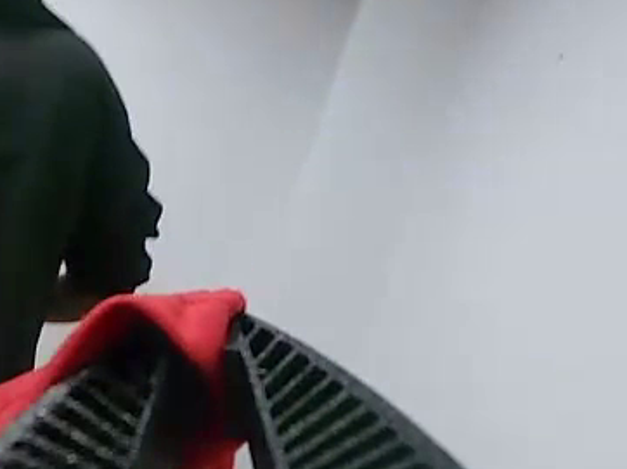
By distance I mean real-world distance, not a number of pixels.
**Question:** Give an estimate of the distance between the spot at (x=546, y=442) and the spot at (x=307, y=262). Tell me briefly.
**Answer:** Estimated: 61.8 centimeters.

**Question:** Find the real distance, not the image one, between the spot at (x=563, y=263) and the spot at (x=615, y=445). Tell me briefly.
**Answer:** Around 21.1 centimeters.

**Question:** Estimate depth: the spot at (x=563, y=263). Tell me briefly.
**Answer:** Roughly 83.4 centimeters.

